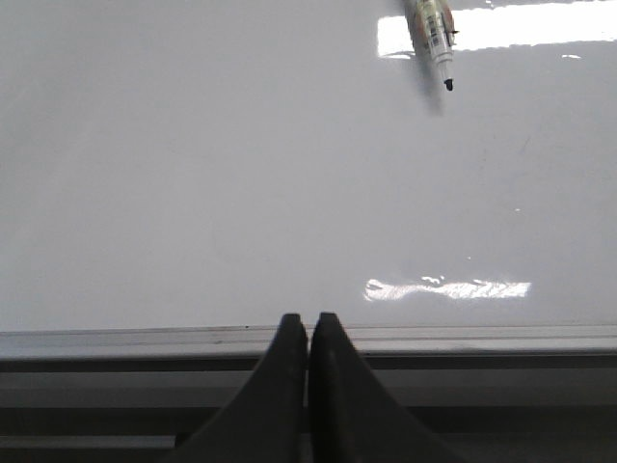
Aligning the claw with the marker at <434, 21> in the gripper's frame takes 96 mm to the right and 80 mm up.
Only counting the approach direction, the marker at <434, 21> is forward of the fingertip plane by 279 mm.
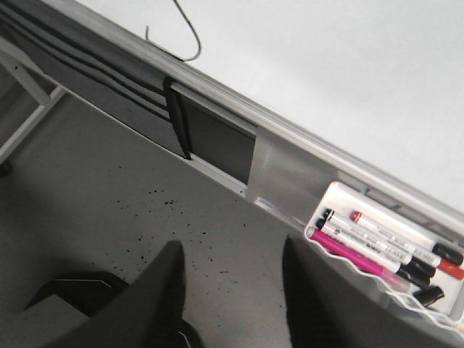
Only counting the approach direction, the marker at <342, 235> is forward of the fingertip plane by 275 mm.
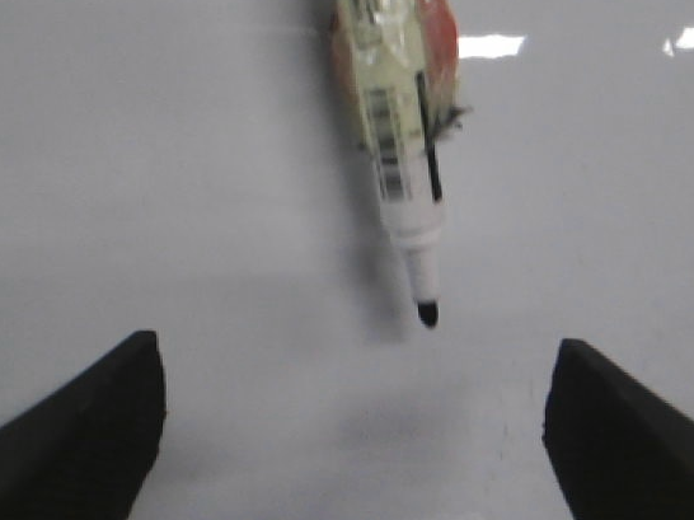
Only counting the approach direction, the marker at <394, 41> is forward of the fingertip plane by 39 mm.
